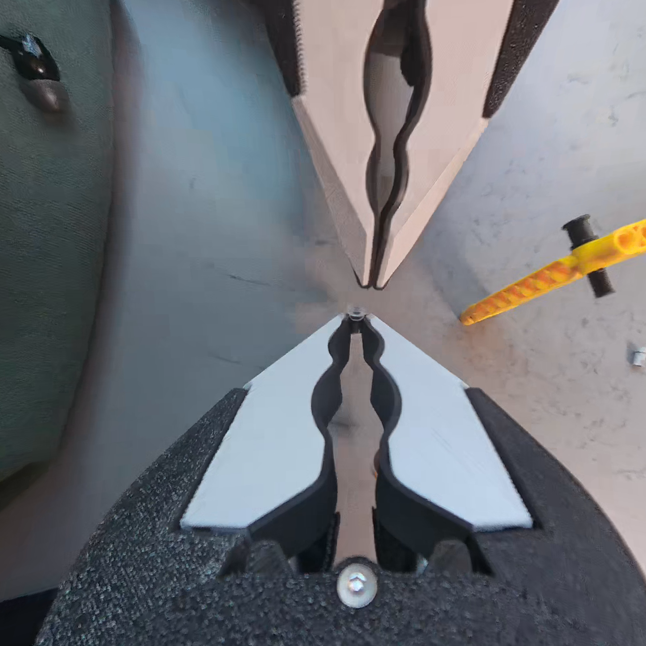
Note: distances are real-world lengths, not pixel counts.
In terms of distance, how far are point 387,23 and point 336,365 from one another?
13.7 centimetres

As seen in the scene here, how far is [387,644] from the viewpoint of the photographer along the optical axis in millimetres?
41

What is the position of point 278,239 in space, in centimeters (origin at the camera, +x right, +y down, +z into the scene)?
(-1.8, -3.7, 17.3)

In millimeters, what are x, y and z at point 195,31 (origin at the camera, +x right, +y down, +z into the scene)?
(-58, -137, 193)

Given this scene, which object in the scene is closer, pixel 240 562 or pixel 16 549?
pixel 240 562

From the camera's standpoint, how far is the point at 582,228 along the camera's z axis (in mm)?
97

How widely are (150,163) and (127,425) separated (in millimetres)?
115

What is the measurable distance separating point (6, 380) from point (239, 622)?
0.119 m

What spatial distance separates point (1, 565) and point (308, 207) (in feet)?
0.603

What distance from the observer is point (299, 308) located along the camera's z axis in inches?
6.56

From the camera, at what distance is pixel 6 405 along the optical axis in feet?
0.404

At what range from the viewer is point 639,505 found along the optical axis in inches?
6.14

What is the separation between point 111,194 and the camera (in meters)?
0.172

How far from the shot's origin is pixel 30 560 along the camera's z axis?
0.137 metres

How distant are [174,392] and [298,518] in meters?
0.105

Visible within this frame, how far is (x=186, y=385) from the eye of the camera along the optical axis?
0.155m

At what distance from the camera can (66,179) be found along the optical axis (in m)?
0.150

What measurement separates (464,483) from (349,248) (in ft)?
0.303

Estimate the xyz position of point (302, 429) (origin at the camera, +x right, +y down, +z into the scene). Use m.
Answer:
(-0.004, 0.025, 0.082)
